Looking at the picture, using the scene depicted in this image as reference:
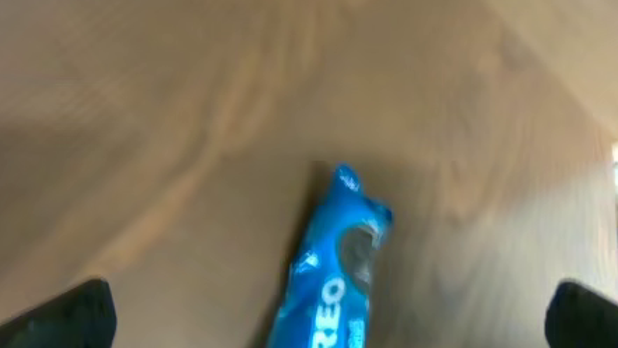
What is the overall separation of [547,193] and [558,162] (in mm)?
74

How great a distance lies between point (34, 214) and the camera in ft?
0.76

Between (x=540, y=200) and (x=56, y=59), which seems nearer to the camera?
(x=56, y=59)

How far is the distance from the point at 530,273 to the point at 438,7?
33.8 cm

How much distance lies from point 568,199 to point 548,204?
2.11 inches

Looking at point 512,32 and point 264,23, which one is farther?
point 512,32

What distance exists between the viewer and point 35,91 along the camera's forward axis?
25.4 cm

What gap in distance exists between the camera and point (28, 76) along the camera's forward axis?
0.836ft

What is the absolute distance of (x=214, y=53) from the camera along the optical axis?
33.3cm

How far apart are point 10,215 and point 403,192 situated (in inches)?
10.88

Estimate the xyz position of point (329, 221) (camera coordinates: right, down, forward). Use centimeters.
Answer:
(1.4, 3.1, 29.9)

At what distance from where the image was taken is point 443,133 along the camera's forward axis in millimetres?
456

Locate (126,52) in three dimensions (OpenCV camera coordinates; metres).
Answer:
(-0.118, -0.079, 0.294)

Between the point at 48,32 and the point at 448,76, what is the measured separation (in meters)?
0.39

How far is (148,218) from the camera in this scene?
26.2cm

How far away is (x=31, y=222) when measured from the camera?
0.23 meters

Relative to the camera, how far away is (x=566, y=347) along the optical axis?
0.09m

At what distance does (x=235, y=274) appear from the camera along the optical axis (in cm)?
27.6

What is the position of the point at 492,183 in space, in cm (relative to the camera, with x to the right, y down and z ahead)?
(19.2, 1.0, 46.7)

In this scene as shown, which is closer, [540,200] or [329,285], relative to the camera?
[329,285]

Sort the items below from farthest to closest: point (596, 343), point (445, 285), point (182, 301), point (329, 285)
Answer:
1. point (445, 285)
2. point (329, 285)
3. point (182, 301)
4. point (596, 343)

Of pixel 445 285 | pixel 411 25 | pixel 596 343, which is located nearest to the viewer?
pixel 596 343

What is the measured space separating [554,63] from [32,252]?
2.328 ft
